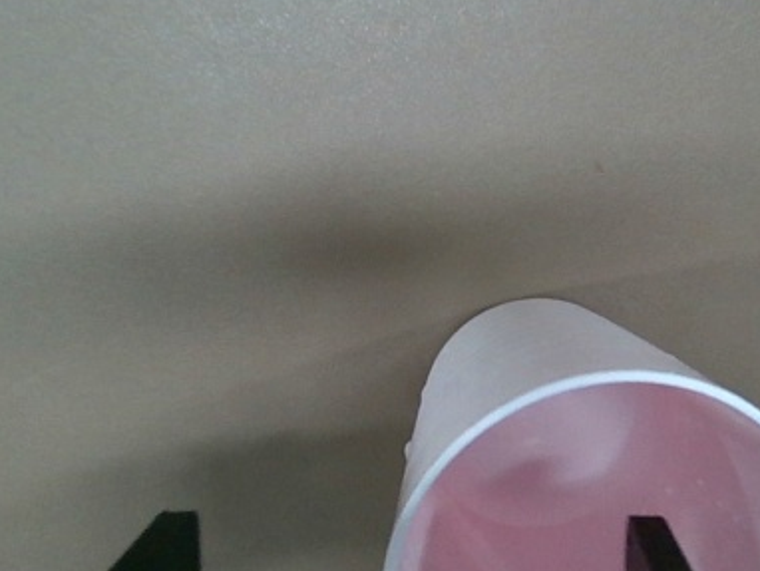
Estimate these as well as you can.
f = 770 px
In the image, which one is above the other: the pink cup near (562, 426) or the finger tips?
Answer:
The pink cup near (562, 426).
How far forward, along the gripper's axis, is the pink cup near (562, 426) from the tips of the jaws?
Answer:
4 centimetres.
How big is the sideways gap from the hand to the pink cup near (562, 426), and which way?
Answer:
Right 4 centimetres.
